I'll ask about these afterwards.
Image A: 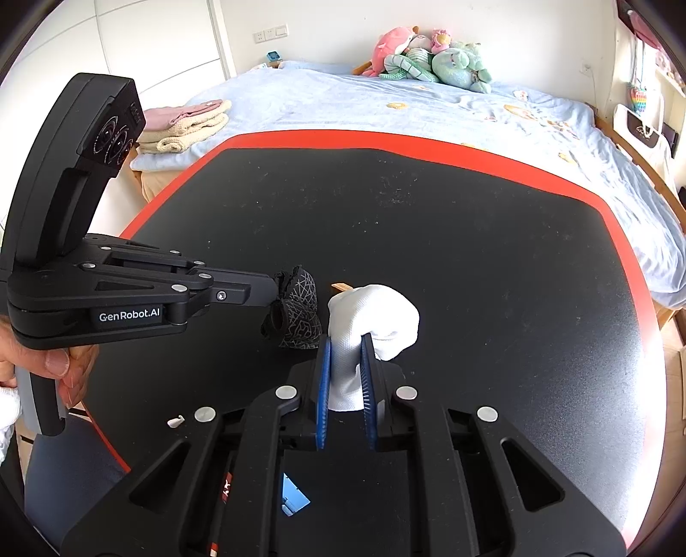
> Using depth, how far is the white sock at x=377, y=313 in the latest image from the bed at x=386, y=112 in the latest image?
68.8 centimetres
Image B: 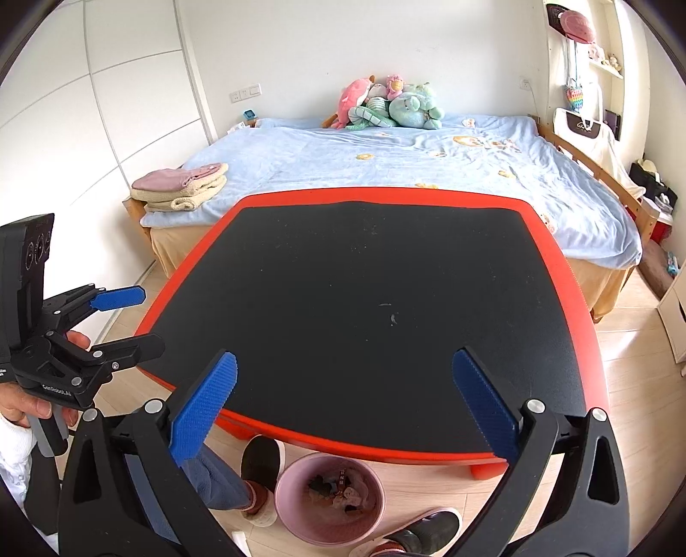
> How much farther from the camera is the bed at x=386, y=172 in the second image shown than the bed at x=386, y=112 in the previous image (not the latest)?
16.5 centimetres
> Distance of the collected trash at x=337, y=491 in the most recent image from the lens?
48.9 centimetres
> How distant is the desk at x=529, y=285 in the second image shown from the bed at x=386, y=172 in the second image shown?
59.2 centimetres
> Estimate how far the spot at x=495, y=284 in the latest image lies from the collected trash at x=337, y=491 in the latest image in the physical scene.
58.2 centimetres
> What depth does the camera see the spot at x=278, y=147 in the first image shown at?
37.7 centimetres
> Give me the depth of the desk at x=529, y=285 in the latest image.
31.4 centimetres
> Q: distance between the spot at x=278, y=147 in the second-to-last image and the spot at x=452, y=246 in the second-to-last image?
31.2 centimetres
